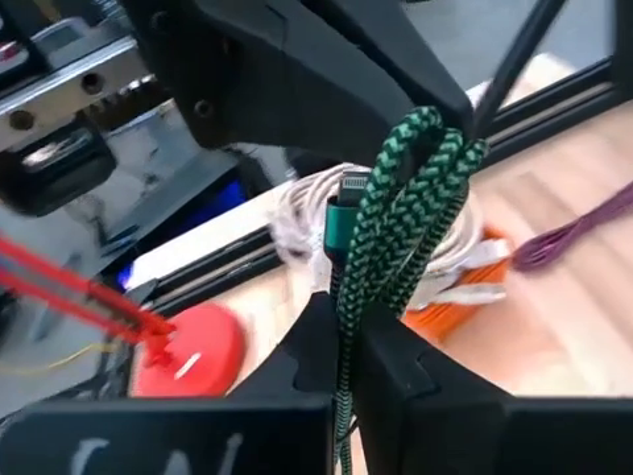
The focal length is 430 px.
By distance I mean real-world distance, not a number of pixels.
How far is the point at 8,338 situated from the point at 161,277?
2.528 metres

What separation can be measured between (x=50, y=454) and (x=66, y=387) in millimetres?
2381

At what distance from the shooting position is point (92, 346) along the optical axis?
2117 mm

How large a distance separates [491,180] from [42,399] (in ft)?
7.492

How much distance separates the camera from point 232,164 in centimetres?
124.7

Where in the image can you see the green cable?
(387, 213)

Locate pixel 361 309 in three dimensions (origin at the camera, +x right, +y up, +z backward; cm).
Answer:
(1.0, -1.6, -9.3)

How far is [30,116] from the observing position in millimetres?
110

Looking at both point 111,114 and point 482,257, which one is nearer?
point 111,114

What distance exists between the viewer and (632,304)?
36.6 cm

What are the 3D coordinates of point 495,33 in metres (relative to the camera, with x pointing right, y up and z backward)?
(0.964, 1.102, -2.330)

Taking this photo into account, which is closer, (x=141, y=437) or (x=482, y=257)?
(x=141, y=437)

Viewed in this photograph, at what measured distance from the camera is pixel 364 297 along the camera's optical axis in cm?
9.6

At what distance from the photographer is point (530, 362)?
368mm

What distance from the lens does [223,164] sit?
1.269 m

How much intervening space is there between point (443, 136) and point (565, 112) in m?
0.561

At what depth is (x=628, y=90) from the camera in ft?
1.716

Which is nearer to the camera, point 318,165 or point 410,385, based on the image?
point 410,385
